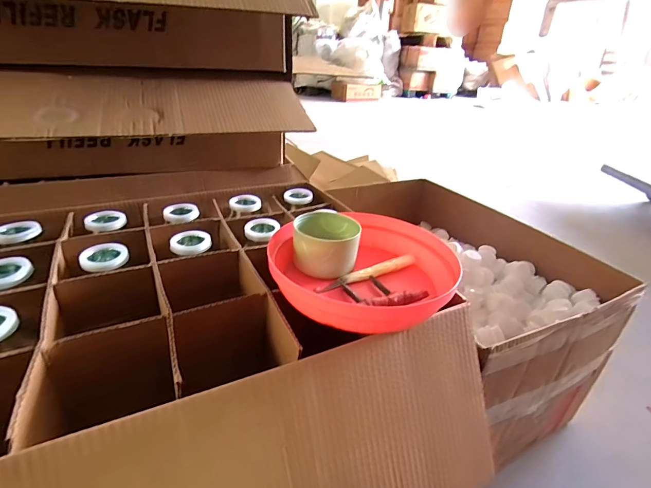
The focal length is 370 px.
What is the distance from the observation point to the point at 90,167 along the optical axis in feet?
2.457

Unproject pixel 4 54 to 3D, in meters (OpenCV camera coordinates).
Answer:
(-0.530, -0.314, 0.605)

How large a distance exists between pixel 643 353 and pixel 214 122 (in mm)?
1646

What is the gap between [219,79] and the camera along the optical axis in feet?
2.375

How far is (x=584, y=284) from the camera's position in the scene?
0.848 metres

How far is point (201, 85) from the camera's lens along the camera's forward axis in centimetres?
69.5

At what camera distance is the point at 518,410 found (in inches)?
25.41

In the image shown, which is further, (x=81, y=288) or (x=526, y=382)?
(x=526, y=382)

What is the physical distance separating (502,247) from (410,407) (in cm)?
73.5

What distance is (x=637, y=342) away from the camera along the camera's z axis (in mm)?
1365

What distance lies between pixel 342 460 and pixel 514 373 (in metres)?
0.362

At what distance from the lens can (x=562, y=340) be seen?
0.605m

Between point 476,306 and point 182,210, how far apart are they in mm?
640

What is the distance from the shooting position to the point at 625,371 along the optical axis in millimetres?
1283

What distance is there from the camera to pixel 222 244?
626 mm

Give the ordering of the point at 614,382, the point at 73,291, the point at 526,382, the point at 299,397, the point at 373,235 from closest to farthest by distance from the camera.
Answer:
1. the point at 299,397
2. the point at 73,291
3. the point at 373,235
4. the point at 526,382
5. the point at 614,382

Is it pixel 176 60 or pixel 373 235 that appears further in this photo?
pixel 176 60

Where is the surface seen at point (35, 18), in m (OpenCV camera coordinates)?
(-0.467, -0.364, 0.589)

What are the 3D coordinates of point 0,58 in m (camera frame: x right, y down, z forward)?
(-0.542, -0.309, 0.611)

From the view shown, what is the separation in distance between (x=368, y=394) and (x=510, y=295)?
0.552 meters

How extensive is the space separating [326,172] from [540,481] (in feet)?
6.080

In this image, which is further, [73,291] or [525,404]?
[525,404]

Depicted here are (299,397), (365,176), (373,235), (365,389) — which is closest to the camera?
(299,397)
